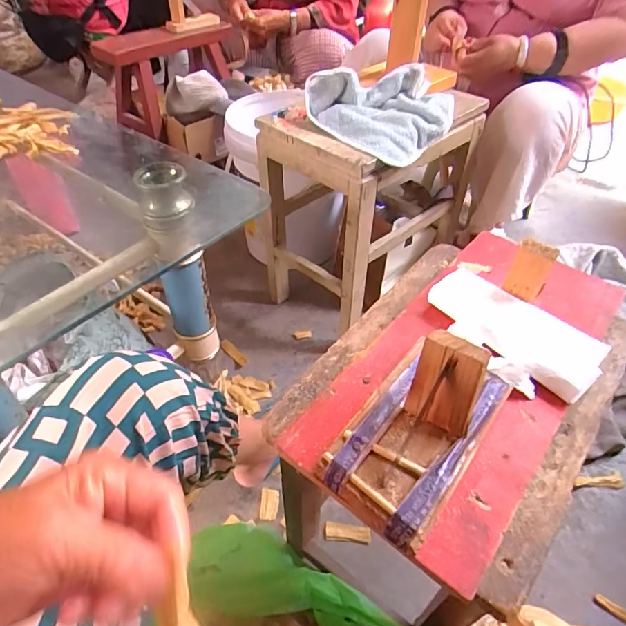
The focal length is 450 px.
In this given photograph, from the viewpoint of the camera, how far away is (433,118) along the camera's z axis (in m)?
0.725

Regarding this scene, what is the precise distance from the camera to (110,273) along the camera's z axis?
0.639 m

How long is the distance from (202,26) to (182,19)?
6.9cm

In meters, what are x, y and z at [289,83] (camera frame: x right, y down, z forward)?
(-0.067, -0.662, 1.308)

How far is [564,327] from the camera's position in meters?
0.426

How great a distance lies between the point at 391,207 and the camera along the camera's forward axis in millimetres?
1085

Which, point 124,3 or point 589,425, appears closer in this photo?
point 589,425

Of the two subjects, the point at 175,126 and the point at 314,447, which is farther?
the point at 175,126

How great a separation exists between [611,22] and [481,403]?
870 millimetres

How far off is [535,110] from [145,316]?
2.875 feet

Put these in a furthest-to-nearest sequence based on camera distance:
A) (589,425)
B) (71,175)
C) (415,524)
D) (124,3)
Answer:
1. (124,3)
2. (71,175)
3. (589,425)
4. (415,524)

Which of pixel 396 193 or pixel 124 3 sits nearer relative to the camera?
pixel 396 193

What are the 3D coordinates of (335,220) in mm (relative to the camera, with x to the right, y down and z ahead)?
(54, -222, 1092)

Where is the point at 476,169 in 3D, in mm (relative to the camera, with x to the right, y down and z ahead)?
(383, -336, 1065)

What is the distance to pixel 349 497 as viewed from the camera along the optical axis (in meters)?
0.318

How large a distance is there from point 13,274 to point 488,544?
77.5 centimetres

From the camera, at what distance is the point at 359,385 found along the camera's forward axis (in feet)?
1.300

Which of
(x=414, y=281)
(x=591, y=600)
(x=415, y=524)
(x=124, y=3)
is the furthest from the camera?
(x=124, y=3)

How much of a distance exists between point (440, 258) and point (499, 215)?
0.455 metres

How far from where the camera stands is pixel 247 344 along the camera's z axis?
98.2 cm

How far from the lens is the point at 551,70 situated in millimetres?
890

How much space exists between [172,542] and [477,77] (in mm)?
1041

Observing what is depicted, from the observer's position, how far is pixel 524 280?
1.437ft
